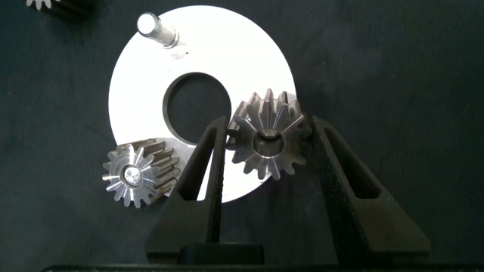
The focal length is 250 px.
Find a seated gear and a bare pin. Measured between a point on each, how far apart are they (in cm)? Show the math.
Seated gear: at (139, 174), depth ≈ 15.5 cm
Bare pin: at (151, 27), depth ≈ 14.1 cm
Difference across the image ≈ 8.8 cm
Depth difference = 15.5 - 14.1 = 1.4 cm
Distance = √(difference across the image² + depth difference²) = √(8.8² + 1.4²) = 8.9 cm
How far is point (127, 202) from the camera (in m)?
0.156
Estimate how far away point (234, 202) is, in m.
0.182
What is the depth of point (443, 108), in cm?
15.0
